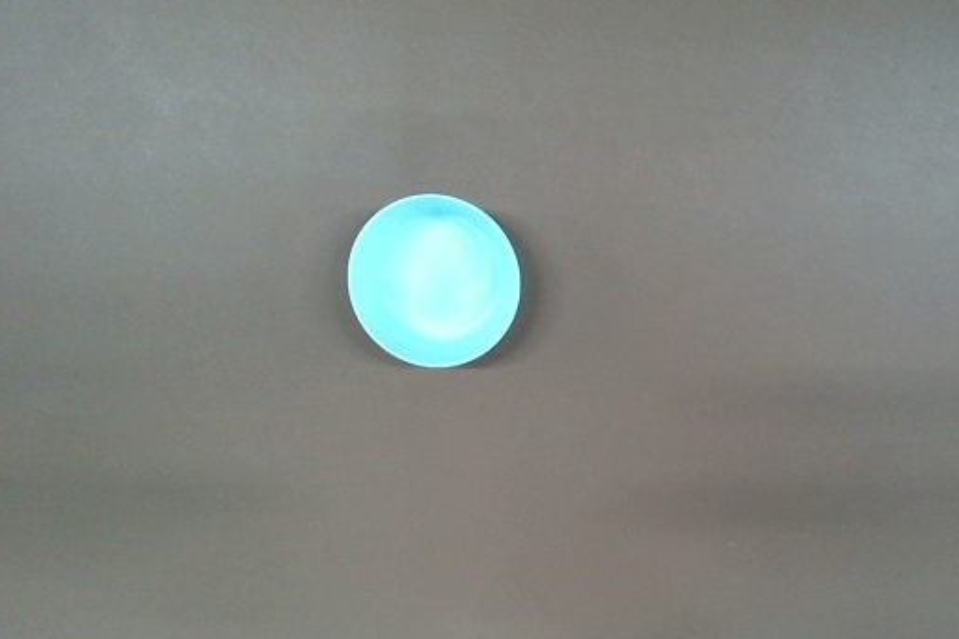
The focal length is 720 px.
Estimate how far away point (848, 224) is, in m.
0.549
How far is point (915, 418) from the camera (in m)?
0.591
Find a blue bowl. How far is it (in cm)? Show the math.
Location: (434, 269)
Edges: (434, 194), (434, 366)
Size in the image = 366 - 194 = 172 px
Physical size ≈ 12.1 cm
Distance from the camera = focal length · physical size / size in the image = 720 · 12.1 / 172 = 50.7 cm
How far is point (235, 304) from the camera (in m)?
0.540
